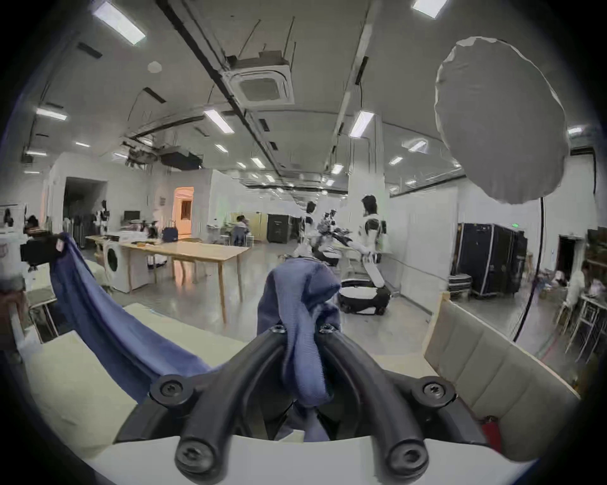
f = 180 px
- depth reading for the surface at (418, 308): 2.25 m
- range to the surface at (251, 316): 1.98 m
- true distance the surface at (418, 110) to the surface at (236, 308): 7.04 m
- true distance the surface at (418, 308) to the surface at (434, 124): 6.24 m
